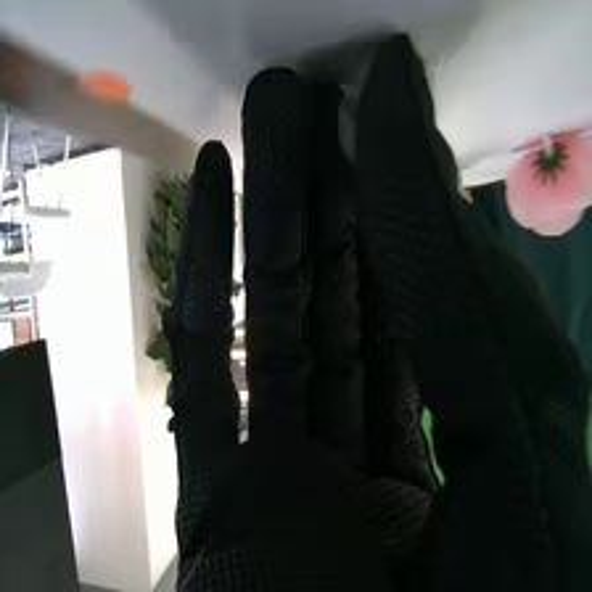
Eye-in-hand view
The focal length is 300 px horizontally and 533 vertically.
depth to the pink flower at [553, 183]: 0.19 meters
which farther the surface at [154, 500] or the surface at [540, 212]: The surface at [154, 500]
the surface at [181, 107] depth from viewpoint: 0.11 meters
